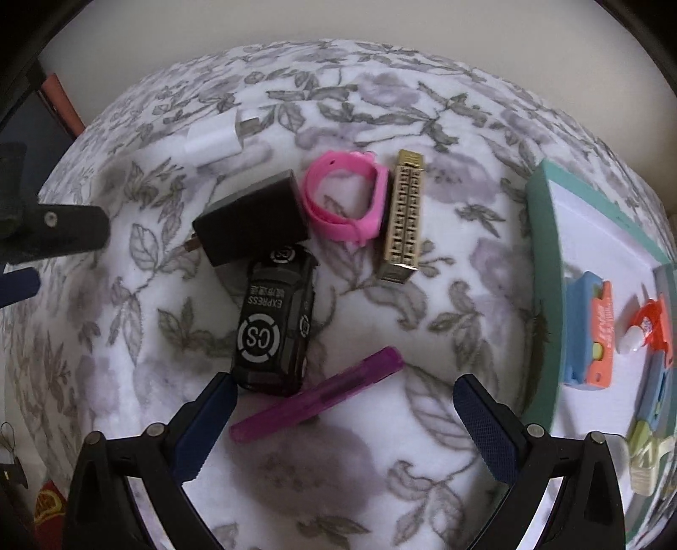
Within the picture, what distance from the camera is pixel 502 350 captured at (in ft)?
0.384

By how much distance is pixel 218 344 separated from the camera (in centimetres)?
12.3

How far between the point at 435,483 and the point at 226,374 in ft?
0.367

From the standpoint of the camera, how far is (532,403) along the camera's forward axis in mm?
96

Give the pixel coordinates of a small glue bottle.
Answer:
[643, 330]

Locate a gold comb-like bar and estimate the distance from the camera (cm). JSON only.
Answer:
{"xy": [404, 216], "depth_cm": 12.0}

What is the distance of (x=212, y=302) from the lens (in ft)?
0.426

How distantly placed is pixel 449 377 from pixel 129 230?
0.243 meters

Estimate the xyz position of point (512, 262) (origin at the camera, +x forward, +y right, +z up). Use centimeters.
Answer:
(13.2, 10.2, 2.1)

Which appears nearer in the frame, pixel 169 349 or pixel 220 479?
pixel 220 479

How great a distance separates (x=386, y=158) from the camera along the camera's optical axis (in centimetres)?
15.8

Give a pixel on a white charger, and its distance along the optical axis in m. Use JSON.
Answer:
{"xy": [214, 138], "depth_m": 0.146}

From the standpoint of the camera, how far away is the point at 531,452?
51 mm

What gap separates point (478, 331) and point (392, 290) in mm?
51

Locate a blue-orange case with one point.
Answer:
(590, 334)

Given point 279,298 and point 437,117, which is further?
point 437,117

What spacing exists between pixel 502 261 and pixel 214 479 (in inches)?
7.94

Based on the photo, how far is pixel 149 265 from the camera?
0.456ft

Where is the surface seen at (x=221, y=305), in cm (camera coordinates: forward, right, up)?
(12.9, -6.5, -0.4)

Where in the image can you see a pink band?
(345, 201)

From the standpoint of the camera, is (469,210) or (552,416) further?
(469,210)

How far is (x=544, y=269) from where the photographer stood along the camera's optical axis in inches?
4.56

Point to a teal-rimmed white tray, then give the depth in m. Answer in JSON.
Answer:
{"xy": [546, 271], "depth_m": 0.113}
